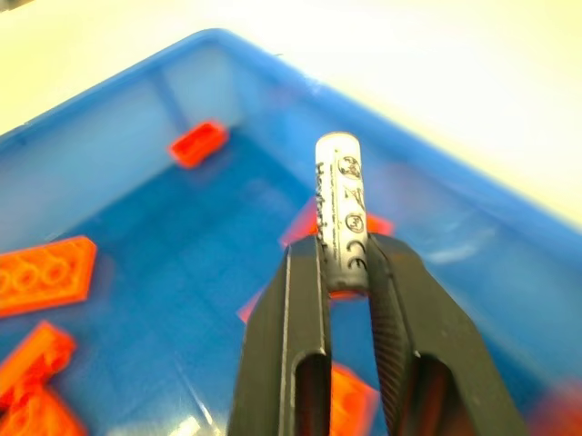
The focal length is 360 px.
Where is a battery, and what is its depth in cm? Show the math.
Location: (340, 213)
Endpoints: (317, 214), (366, 211)
Size in pixels = √((366 - 317)² + (214 - 211)²) = 49 px
Actual size ≈ 1.4 cm
Depth = focal length × actual size / size in pixels = 360 × 1.4 / 49 = 10.3 cm
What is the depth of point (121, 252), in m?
0.198
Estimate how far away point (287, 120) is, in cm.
18.4
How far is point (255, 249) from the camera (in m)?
0.185
